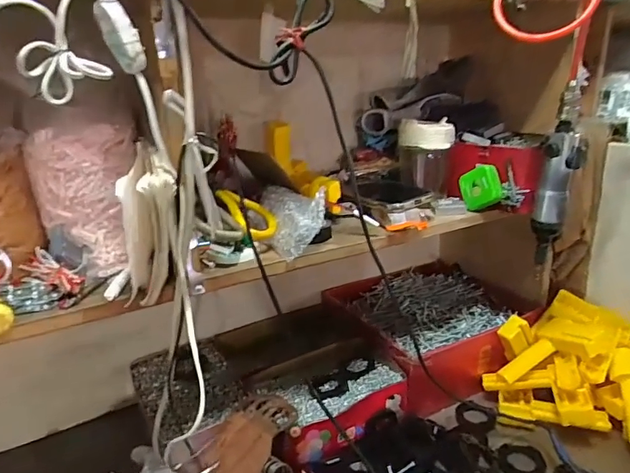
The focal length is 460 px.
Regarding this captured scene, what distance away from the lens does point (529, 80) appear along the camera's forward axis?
0.72m

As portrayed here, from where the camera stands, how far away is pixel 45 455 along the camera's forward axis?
2.246 feet

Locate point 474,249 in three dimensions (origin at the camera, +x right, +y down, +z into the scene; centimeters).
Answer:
(29.3, 2.5, 84.4)

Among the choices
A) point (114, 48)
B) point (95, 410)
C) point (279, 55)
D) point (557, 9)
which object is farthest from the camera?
point (95, 410)

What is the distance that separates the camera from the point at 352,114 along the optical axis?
808 millimetres

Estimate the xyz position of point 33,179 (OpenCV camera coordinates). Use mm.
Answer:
(-290, -59, 474)

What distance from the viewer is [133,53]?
0.38 metres

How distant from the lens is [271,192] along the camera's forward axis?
60.7cm

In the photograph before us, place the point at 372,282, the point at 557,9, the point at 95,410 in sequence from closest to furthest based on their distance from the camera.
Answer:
the point at 557,9 → the point at 95,410 → the point at 372,282

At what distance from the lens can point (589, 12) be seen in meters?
0.51

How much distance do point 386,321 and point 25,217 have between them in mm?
564

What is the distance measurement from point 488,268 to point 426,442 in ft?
1.12

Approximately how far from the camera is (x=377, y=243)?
0.59 m

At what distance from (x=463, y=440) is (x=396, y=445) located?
88 millimetres

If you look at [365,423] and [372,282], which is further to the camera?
[372,282]

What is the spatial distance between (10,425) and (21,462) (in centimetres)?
6.0

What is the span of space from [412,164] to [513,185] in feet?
0.50

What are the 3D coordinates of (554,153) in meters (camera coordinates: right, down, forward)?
(0.314, -0.109, 0.604)

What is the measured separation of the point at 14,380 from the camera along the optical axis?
65.7 centimetres

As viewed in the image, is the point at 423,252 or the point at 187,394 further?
the point at 423,252

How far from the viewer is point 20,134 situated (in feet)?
1.53

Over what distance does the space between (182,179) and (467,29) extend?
0.66 meters

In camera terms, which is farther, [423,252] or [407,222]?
[423,252]
